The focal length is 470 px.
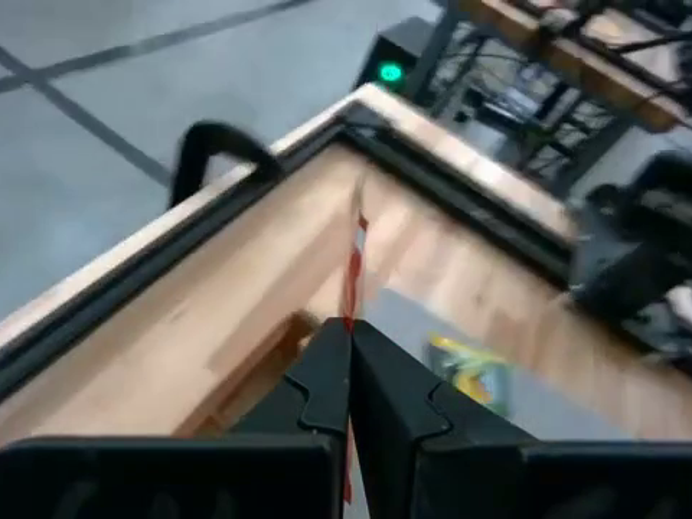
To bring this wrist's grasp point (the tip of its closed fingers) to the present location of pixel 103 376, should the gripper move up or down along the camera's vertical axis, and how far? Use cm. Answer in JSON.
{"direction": "down", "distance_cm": 5.4}

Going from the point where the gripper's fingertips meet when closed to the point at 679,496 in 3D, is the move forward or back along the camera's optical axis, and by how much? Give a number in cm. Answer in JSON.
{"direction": "back", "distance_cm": 7.2}

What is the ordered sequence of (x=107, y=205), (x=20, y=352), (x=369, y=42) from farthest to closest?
1. (x=369, y=42)
2. (x=107, y=205)
3. (x=20, y=352)

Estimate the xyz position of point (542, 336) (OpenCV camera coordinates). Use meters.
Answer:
(0.193, 0.076, 0.474)

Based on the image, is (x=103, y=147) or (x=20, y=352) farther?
(x=103, y=147)

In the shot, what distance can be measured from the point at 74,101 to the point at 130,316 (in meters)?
1.71

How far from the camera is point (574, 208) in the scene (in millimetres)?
642

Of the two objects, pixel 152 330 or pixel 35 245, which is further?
pixel 35 245

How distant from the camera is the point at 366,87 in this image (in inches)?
26.16

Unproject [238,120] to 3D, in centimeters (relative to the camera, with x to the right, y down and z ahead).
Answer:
(-45.7, -58.9, 195.2)

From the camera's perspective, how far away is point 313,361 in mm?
81

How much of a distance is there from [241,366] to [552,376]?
29.7cm

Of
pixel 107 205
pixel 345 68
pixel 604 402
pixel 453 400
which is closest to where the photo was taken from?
pixel 453 400

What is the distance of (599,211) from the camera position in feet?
2.08

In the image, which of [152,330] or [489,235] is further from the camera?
[489,235]

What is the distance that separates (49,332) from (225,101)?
75.47 inches

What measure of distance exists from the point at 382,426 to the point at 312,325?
221 millimetres

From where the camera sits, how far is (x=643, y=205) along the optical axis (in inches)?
14.06

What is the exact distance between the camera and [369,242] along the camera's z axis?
0.46 m

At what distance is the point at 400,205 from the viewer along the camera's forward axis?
1.714 ft

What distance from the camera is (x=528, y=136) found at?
2.45m

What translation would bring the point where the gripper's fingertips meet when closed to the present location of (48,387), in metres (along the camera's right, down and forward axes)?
(-0.180, 0.056, 0.155)

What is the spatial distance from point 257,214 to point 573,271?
0.35 metres

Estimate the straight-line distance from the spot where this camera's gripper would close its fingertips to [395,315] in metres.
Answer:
0.31

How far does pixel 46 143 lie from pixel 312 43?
66.91 inches

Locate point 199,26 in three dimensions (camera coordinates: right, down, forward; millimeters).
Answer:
(-761, -1210, 2372)

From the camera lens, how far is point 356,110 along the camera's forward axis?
579 mm
